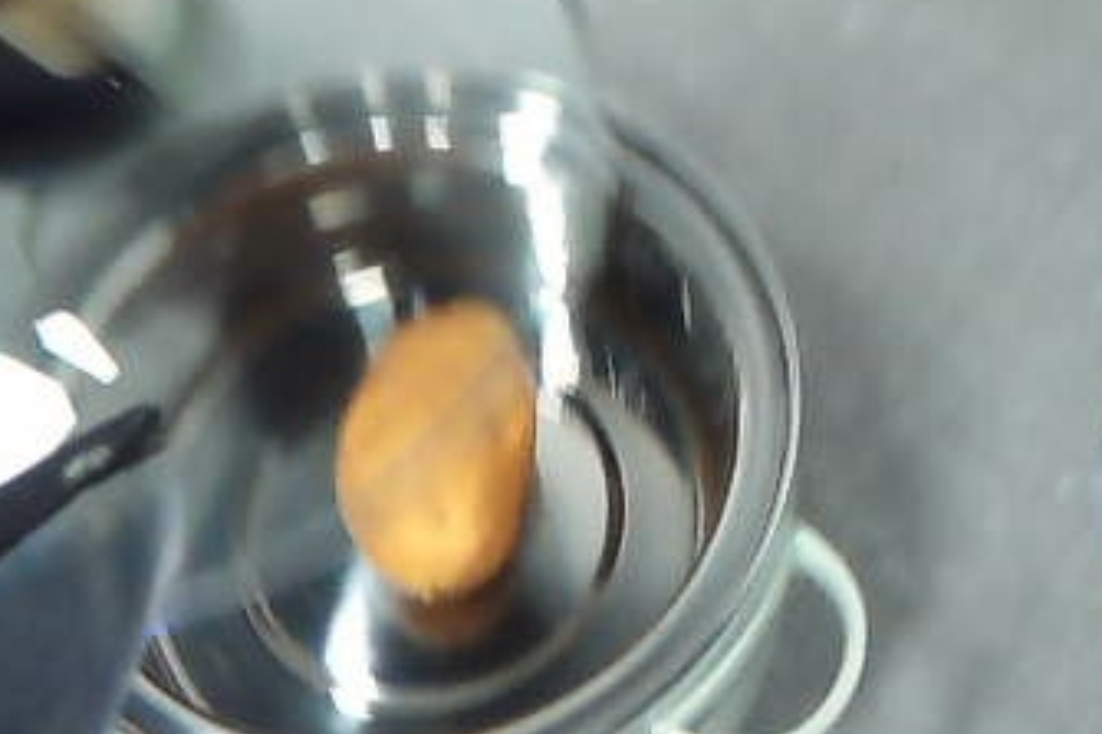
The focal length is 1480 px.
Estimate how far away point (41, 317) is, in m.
0.46
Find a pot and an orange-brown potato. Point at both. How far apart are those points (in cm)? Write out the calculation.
Pot: at (715, 692), depth: about 40.4 cm
Orange-brown potato: at (442, 445), depth: about 46.4 cm
Gap across the image: about 9.9 cm
Depth gap = 46.4 - 40.4 = 6.0 cm
Distance = sqrt(gap across the image^2 + depth gap^2) = sqrt(9.9^2 + 6.0^2) = 11.6 cm
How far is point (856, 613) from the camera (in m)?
0.41
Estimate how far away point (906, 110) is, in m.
0.68
